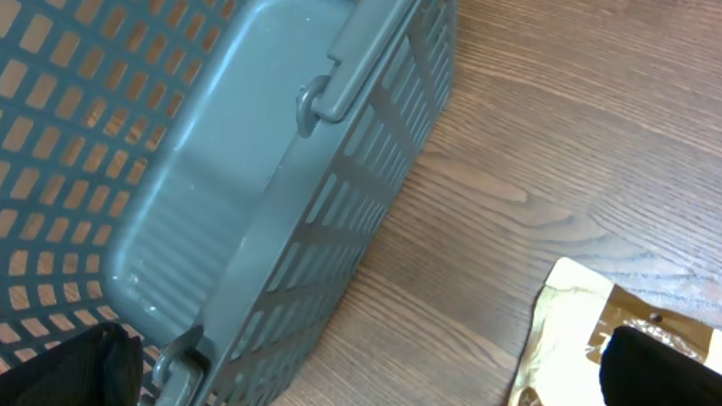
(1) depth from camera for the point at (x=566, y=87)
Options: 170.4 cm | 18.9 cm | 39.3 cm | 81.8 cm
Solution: 39.3 cm
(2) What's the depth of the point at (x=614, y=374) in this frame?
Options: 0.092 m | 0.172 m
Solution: 0.092 m
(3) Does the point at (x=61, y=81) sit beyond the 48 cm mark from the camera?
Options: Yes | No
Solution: No
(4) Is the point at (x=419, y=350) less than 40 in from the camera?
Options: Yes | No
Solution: Yes
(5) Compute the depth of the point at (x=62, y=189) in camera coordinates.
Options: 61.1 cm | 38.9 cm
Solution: 38.9 cm
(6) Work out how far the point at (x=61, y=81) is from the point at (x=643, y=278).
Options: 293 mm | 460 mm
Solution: 460 mm
